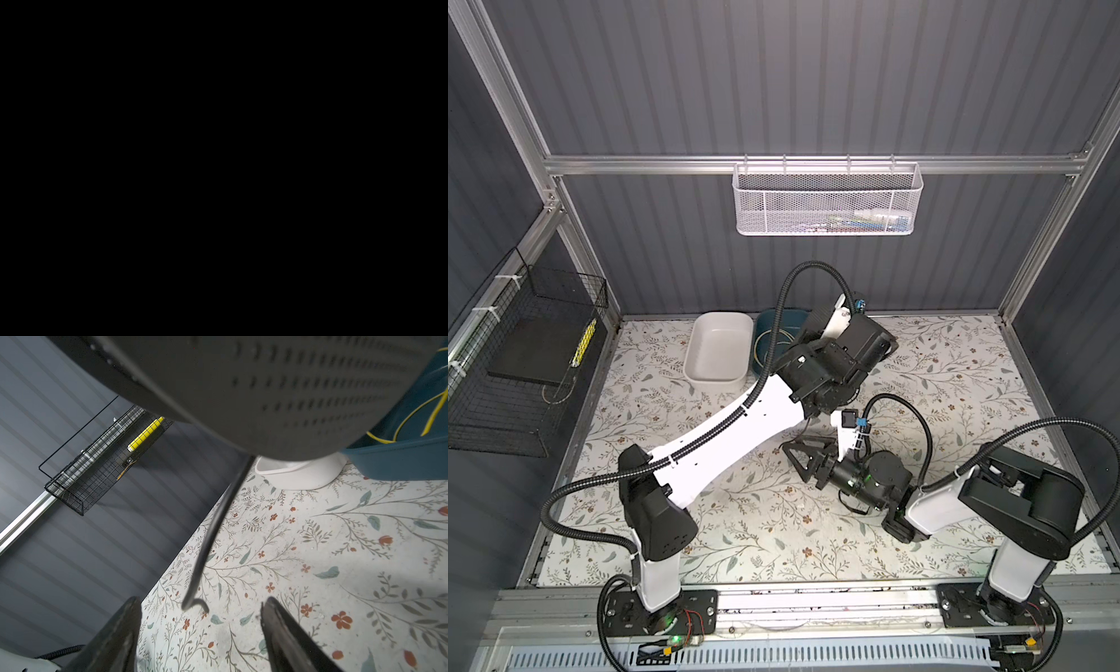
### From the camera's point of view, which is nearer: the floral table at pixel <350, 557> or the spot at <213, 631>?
the floral table at pixel <350, 557>

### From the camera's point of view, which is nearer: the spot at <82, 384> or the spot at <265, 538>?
the spot at <265, 538>

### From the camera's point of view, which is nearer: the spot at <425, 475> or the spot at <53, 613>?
the spot at <425, 475>

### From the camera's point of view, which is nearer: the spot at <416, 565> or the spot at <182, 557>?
the spot at <416, 565>

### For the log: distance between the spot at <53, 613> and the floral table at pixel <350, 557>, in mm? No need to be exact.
about 706 millimeters

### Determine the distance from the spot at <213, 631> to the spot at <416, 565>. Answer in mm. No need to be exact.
about 252 millimeters

